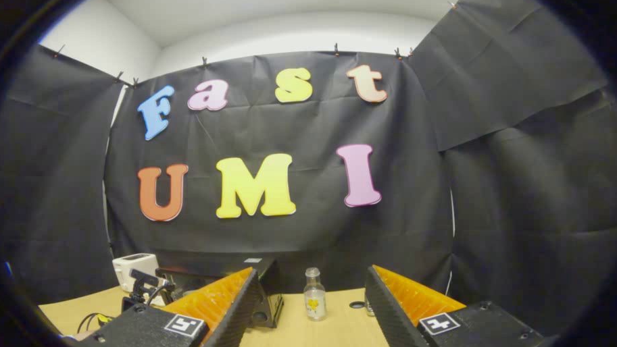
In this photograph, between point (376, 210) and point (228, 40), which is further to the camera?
point (228, 40)

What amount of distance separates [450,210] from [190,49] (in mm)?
2321

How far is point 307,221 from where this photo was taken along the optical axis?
0.870 meters

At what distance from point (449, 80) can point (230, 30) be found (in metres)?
1.812

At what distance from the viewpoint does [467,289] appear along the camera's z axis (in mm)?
624

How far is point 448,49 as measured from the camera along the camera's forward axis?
0.713m

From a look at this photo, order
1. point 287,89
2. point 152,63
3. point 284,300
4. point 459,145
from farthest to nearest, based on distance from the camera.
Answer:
point 152,63
point 287,89
point 459,145
point 284,300

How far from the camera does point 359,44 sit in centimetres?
111.2

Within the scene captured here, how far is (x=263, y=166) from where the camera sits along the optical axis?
0.929 meters

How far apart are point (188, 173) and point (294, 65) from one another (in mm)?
835

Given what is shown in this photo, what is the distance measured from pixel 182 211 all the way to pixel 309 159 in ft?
2.125

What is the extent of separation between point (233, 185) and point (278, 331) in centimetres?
68.4

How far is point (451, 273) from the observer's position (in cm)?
76.3

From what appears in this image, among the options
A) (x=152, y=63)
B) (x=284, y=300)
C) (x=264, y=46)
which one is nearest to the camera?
(x=284, y=300)

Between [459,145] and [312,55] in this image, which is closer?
[459,145]

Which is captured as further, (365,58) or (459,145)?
(365,58)

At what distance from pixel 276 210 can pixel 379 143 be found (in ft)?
1.853

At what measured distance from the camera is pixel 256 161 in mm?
933

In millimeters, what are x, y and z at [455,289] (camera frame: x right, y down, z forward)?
(700, 603, 698)

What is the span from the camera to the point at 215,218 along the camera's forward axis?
87.4 centimetres

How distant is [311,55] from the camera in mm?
1069

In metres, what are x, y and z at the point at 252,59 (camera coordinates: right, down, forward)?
(-0.321, -0.758, 1.061)

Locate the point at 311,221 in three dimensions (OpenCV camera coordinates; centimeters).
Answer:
(1.4, 22.2, 87.1)
